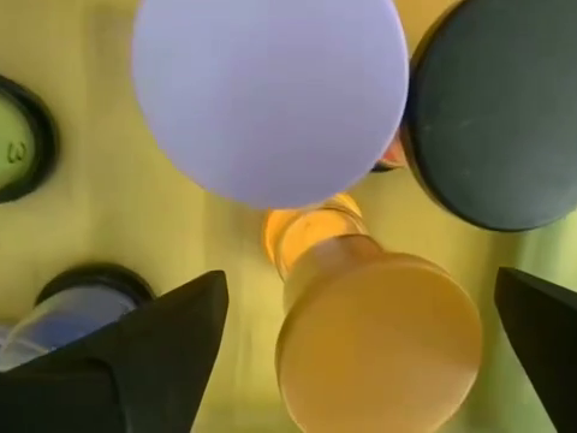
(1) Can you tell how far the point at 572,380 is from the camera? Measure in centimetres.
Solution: 7.2 cm
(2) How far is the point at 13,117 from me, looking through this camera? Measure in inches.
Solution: 5.6 in
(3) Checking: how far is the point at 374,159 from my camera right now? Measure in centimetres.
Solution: 6.5 cm
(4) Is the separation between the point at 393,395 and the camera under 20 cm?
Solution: yes
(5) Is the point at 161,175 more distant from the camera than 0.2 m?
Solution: no
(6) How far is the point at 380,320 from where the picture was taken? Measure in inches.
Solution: 2.9 in
